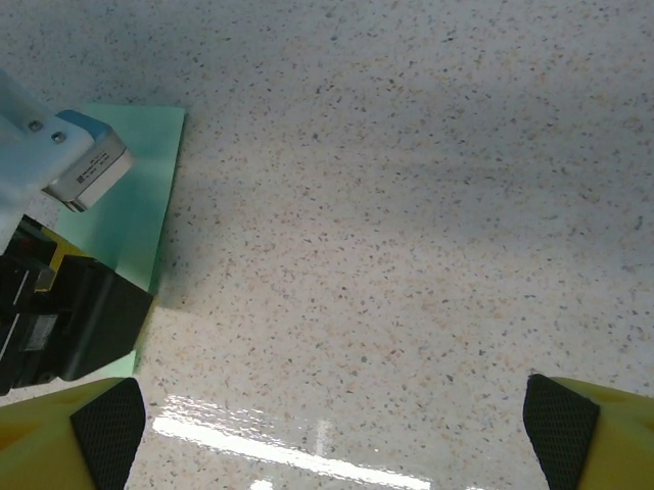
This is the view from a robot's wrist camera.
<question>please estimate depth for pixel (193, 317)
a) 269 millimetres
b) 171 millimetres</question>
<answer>a) 269 millimetres</answer>
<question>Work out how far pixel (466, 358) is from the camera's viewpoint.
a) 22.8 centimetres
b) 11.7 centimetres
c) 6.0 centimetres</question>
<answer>a) 22.8 centimetres</answer>
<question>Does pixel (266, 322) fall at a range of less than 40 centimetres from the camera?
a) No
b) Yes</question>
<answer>b) Yes</answer>
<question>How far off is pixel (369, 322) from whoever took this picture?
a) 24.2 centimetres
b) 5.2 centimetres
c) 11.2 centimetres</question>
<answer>a) 24.2 centimetres</answer>
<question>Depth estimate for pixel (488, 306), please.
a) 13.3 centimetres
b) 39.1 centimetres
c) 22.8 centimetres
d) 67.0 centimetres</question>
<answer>c) 22.8 centimetres</answer>
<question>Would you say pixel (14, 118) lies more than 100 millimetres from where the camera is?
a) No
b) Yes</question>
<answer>b) Yes</answer>
